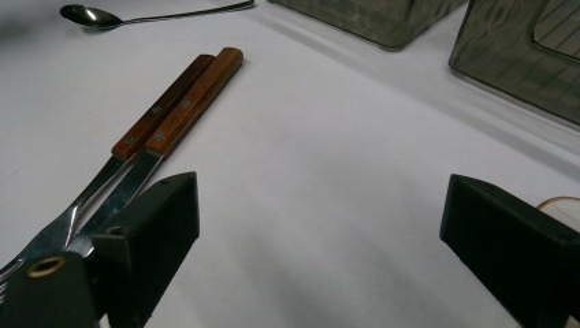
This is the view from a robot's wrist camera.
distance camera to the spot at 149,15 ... 29.5 cm
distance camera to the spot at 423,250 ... 12.2 cm
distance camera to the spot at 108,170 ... 16.5 cm
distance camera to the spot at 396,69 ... 19.3 cm
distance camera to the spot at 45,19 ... 32.3 cm
